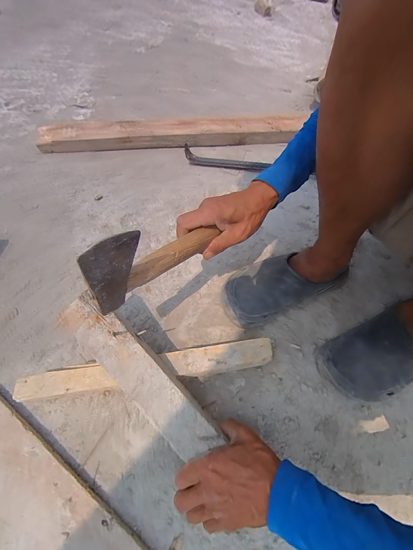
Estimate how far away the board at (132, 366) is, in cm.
32.7
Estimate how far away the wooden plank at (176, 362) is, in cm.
36.9
